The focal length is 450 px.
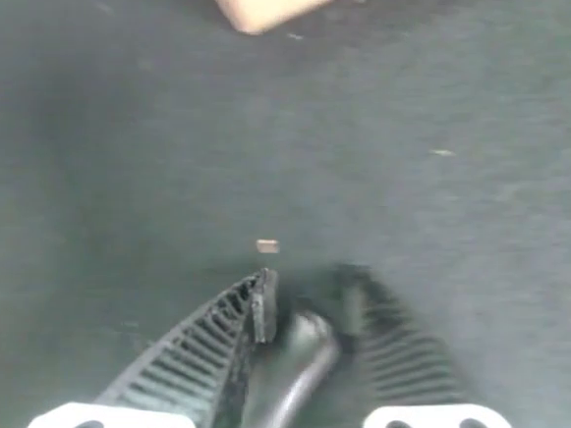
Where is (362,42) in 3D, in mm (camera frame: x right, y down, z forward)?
(23, -52, 135)

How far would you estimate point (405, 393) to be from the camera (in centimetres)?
8.8

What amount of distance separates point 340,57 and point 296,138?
2.8 cm

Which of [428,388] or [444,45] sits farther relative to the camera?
[444,45]

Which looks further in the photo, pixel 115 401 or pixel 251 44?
pixel 251 44

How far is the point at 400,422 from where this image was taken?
77 mm

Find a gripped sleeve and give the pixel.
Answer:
(291,380)

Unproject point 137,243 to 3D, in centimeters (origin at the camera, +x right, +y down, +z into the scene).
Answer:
(-4.7, 1.0, 14.3)

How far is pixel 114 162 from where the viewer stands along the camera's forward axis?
145mm

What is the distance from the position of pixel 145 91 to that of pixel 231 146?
0.111 ft

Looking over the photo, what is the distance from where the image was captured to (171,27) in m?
0.145

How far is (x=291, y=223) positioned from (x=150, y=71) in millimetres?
67

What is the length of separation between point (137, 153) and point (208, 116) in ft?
0.086

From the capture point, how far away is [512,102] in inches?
4.91

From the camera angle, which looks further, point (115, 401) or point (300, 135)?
point (300, 135)

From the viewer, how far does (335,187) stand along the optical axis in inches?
5.30

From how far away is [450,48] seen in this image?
0.130 metres

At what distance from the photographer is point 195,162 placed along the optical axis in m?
0.141
